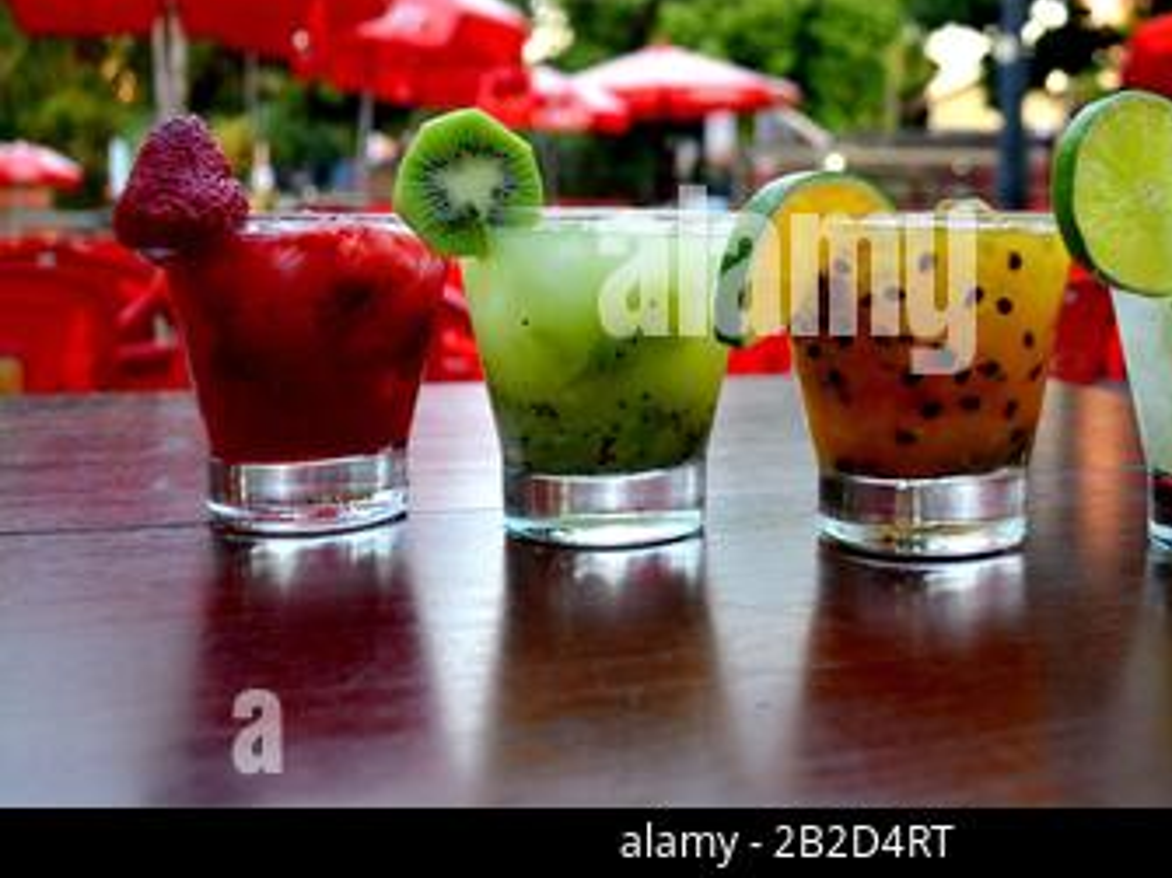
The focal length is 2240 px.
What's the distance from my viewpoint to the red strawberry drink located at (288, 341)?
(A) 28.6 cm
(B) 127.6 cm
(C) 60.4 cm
C
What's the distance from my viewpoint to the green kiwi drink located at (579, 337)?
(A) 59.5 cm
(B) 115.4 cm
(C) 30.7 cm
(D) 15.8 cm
A
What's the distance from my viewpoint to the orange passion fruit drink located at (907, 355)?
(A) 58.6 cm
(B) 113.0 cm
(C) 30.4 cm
A
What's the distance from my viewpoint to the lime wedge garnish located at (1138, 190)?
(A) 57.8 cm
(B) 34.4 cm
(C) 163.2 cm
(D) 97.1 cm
A
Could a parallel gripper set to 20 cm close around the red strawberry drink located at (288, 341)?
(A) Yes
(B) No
A
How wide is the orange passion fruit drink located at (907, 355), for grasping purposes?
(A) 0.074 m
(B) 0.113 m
A
